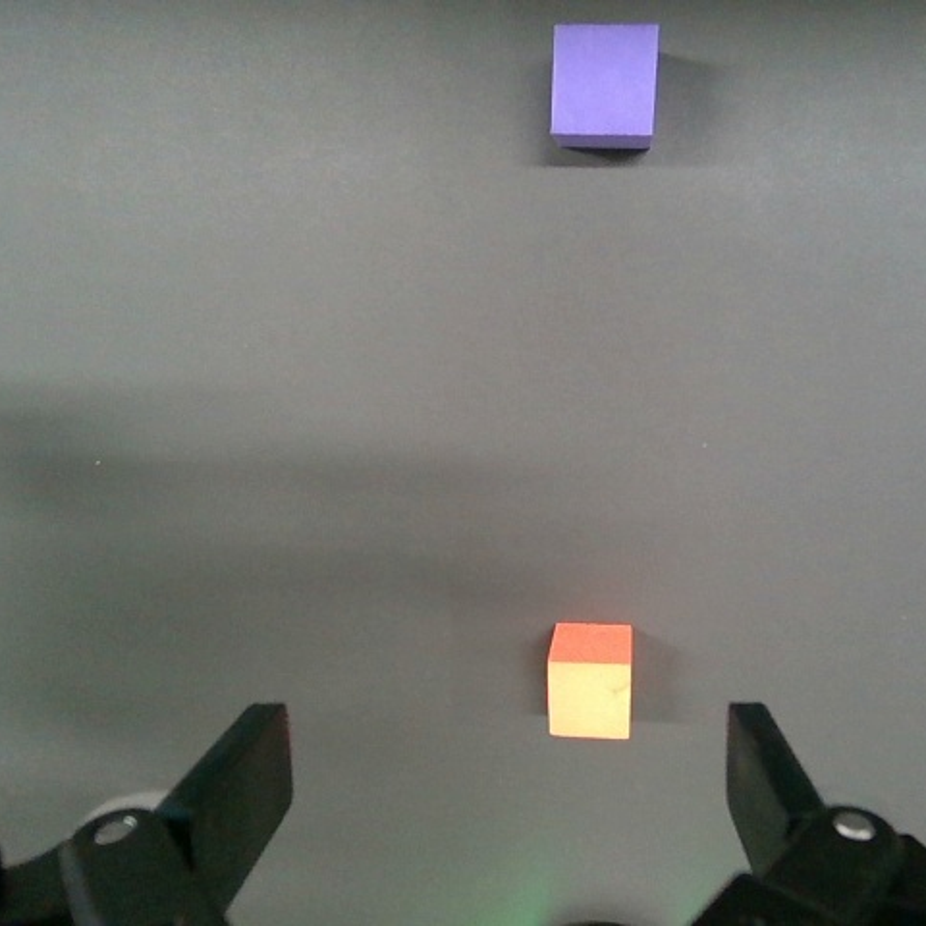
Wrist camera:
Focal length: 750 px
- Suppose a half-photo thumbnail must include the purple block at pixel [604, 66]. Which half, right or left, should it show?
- Right
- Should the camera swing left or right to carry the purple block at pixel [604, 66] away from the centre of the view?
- Left
